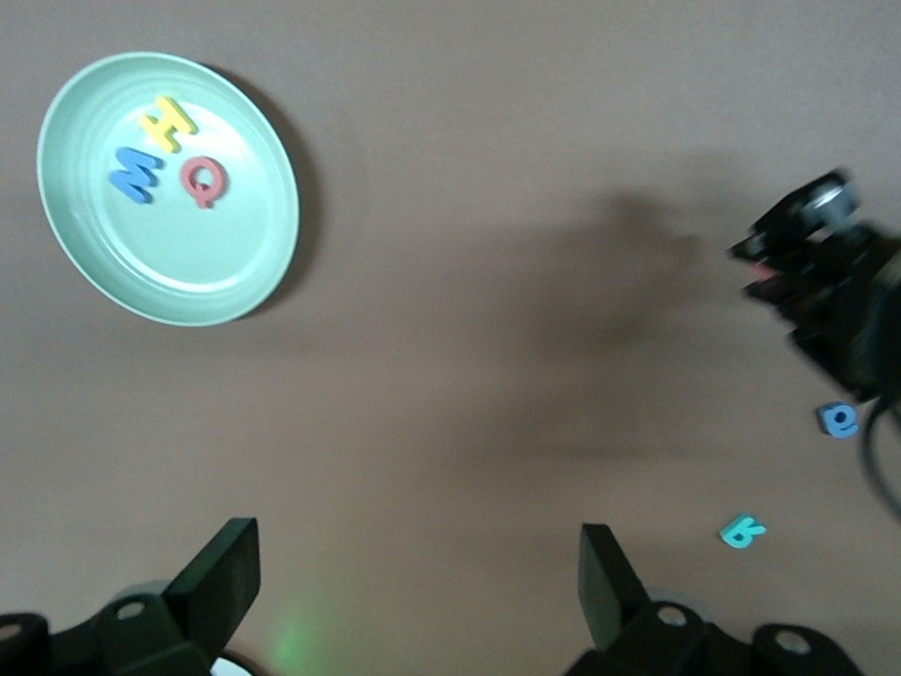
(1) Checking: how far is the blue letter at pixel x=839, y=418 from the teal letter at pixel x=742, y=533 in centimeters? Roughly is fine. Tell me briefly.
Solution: About 14 cm apart.
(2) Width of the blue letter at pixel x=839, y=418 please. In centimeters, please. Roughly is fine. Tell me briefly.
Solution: 3 cm or so.
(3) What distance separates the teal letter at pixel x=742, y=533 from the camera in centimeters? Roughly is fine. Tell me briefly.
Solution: It's 51 cm away.
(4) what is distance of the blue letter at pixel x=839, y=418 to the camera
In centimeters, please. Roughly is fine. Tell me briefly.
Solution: 47 cm from the camera.
